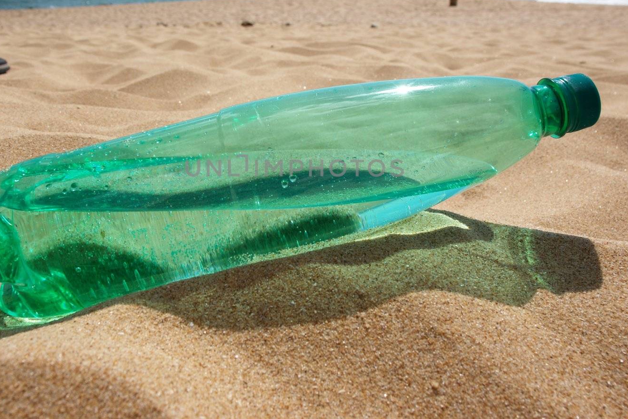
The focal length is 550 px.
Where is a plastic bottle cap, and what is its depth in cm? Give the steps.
Location: (576, 100)
Endpoints: (563, 76), (589, 126)
Apparent size = sqrt((589 - 563)**2 + (126 - 76)**2) = 56 px
Actual size ~ 2.8 cm
Depth = focal length * actual size / apparent size = 550 * 2.8 / 56 = 27.5 cm
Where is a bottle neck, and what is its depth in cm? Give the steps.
Location: (549, 111)
Endpoints: (541, 85), (558, 136)
Apparent size = sqrt((558 - 541)**2 + (136 - 85)**2) = 54 px
Actual size ~ 2.8 cm
Depth = focal length * actual size / apparent size = 550 * 2.8 / 54 = 28.5 cm
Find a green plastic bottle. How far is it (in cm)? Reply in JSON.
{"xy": [250, 183], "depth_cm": 26.1}
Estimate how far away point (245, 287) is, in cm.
23.9
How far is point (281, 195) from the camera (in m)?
0.260
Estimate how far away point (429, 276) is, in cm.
24.4
